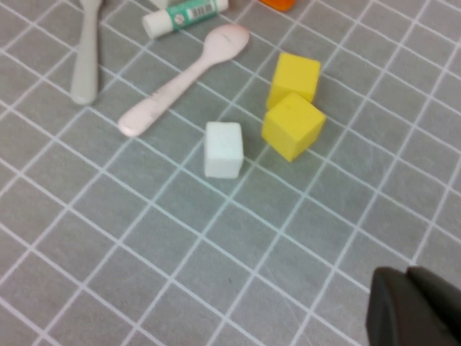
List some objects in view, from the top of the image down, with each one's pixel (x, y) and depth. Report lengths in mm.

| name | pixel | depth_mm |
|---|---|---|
| glue stick | [158, 23] | 403 |
| yellow block | [300, 75] | 372 |
| yellow block | [290, 127] | 349 |
| white block | [223, 142] | 337 |

